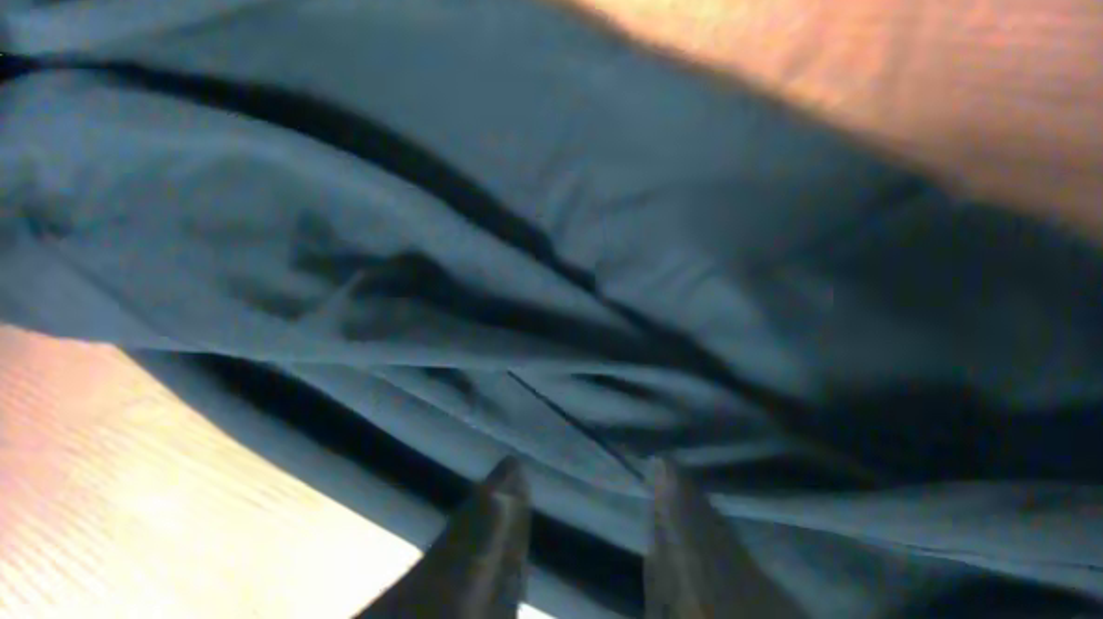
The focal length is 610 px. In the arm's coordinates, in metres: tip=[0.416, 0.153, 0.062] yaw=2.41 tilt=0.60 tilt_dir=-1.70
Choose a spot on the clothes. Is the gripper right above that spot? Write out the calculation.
Clothes: at (558, 248)
Going straight down, the gripper lands at: (688, 426)
Error right in the picture ≈ -0.039 m
Error up in the picture ≈ 0.050 m
Picture right, in the arm's axes = (cos(yaw), sin(yaw)) = (cos(2.41), sin(2.41)) = (-0.744, 0.668)
Picture up, in the arm's axes = (-sin(yaw), cos(yaw)) = (-0.668, -0.744)
Move = error right × picture right + error up × picture up = -0.039 × (-0.744, 0.668) + 0.050 × (-0.668, -0.744) = (-0.004, -0.063) m
Target = tip + move = (0.416, 0.153) + (-0.004, -0.063) = (0.412, 0.090) m
Length of the move = √((-0.004)² + (-0.063)²) = 0.063 m
Lined up (within 0.02 m)? 0.063 ≥ 0.02, so no
